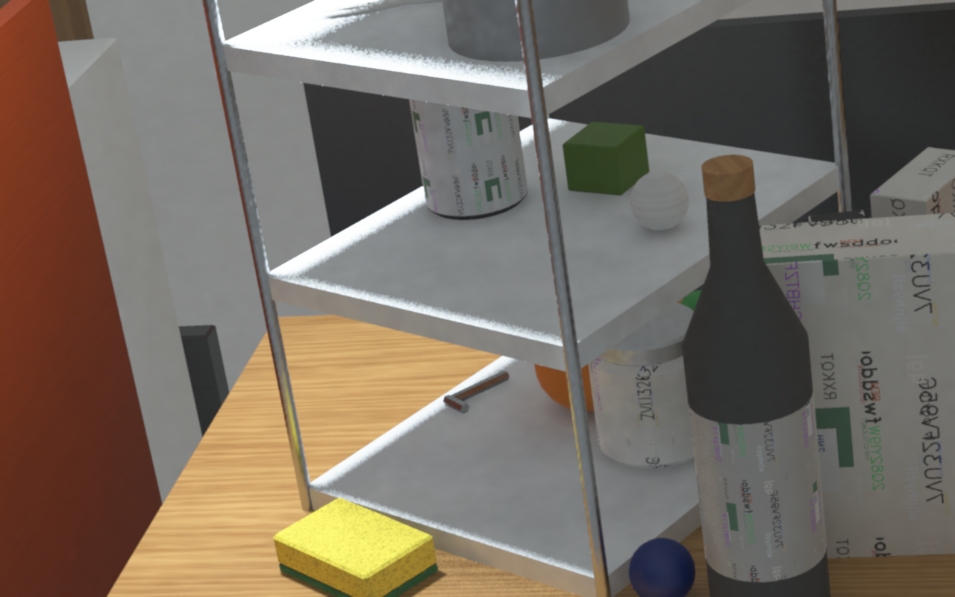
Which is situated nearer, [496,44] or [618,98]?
[496,44]

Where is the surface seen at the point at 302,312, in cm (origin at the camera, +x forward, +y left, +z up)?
(384.4, 30.0, -2.4)

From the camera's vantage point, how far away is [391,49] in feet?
4.644

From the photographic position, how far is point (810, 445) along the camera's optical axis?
135.5 cm

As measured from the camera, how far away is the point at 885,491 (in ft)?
4.705

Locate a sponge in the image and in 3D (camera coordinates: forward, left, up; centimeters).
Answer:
[355,552], at (149.7, 8.1, -17.0)

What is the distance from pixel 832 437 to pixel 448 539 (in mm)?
277

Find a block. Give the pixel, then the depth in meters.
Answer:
(606, 158), 1.578 meters

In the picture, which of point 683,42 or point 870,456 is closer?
point 870,456

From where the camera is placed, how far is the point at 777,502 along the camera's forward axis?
1.352m

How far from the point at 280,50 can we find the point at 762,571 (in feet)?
1.480

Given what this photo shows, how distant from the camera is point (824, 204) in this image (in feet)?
6.693

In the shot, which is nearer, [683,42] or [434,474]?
[434,474]

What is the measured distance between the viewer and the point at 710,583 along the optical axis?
4.619ft

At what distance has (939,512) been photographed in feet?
4.707

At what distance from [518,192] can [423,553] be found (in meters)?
0.269

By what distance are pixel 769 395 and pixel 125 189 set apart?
1652mm

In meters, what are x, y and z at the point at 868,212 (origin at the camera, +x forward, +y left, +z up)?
(2.035, -0.354, 0.078)

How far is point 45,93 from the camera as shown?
1.842 metres
